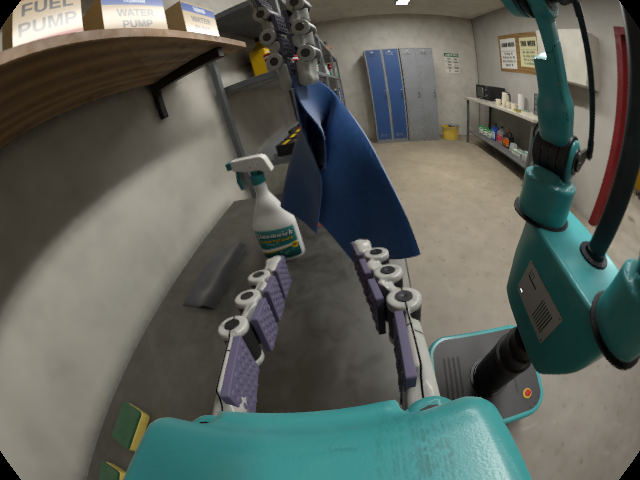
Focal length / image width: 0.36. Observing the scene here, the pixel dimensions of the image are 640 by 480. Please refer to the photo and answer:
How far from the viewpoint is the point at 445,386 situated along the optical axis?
0.711 m

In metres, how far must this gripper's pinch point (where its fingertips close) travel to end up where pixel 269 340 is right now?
0.057

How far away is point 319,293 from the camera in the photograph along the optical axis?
0.471 m

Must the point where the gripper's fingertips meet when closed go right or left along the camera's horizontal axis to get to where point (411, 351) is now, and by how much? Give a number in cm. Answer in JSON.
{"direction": "right", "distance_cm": 2.8}

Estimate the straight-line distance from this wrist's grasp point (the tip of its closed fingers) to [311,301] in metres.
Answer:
0.328

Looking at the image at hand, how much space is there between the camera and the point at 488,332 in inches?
32.43

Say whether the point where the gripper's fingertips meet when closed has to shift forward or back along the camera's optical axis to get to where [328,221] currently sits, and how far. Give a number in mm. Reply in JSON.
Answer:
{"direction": "forward", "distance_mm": 111}

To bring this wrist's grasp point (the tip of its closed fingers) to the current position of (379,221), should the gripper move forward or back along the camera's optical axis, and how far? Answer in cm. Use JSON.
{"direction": "forward", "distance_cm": 9.3}

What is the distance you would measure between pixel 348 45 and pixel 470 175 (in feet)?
10.566

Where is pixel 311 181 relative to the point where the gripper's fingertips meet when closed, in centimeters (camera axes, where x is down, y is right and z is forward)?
(-8.1, -0.8, 7.8)

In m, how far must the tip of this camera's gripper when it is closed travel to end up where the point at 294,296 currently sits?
0.348

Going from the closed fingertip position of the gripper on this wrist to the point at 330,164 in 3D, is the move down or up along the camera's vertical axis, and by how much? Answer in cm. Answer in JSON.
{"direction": "up", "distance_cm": 9.5}

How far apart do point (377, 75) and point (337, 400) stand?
4346 millimetres

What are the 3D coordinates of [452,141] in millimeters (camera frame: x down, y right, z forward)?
(-1873, 2520, 3618)

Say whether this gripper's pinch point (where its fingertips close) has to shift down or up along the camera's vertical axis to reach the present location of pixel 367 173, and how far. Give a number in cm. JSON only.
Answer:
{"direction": "up", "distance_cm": 8.8}

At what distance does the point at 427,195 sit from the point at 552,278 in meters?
2.162

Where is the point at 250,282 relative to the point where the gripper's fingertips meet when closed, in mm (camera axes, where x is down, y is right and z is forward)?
(3, -42, -14)

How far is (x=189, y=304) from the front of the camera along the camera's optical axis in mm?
504

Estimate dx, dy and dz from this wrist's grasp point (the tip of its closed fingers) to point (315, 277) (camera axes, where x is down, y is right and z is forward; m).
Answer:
(0.061, -0.010, 0.362)

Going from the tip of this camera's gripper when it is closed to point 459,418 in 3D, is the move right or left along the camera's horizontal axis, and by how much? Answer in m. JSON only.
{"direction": "right", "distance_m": 0.025}
